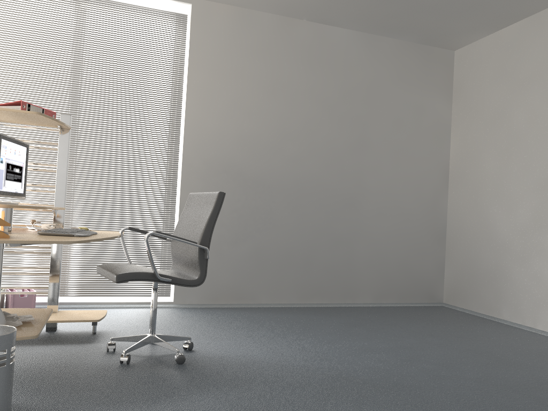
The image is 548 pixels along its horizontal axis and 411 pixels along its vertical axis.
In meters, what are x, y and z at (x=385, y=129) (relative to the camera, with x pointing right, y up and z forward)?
(1.24, 0.85, 5.28)

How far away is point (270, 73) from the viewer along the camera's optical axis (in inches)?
191

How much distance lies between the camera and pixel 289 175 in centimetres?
491

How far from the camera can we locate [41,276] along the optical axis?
4.21 m

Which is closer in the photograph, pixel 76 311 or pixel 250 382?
pixel 250 382

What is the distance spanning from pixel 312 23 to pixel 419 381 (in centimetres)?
373

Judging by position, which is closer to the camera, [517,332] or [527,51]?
[517,332]

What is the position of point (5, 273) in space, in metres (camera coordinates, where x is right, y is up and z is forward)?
(-1.88, -0.47, 3.32)

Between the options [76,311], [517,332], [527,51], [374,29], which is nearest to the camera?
[76,311]

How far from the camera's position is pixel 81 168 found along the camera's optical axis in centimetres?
433

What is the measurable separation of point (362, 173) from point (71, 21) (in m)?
3.22

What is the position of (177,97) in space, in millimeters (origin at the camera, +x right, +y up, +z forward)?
(-934, 1054, 4614)

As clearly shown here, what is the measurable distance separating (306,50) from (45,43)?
2.50m

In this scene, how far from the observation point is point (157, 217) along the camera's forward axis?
4539 millimetres

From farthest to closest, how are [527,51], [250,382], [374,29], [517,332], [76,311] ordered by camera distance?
[374,29]
[527,51]
[517,332]
[76,311]
[250,382]

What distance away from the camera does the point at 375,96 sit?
5248 mm

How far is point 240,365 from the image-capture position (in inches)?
112

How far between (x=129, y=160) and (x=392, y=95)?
293 cm

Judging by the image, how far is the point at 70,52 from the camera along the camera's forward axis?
4305 mm

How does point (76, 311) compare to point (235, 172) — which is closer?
point (76, 311)

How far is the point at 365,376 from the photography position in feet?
9.14

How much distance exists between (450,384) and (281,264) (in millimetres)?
2379

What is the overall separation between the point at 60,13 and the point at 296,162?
261cm
